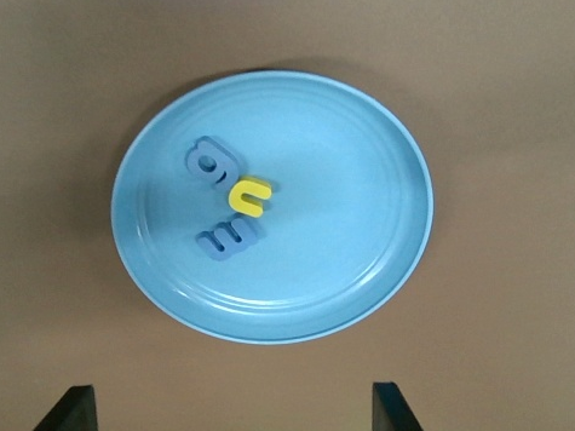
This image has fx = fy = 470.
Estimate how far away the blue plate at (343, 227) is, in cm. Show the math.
Physical size ~ 19.3 cm
Edges: (113, 207), (432, 207)
Apparent size = 432 - 113 = 319 px
Depth = focal length * physical size / apparent size = 470 * 19.3 / 319 = 28.4 cm
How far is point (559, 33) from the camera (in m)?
0.256
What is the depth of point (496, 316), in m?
0.368
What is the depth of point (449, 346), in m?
0.385
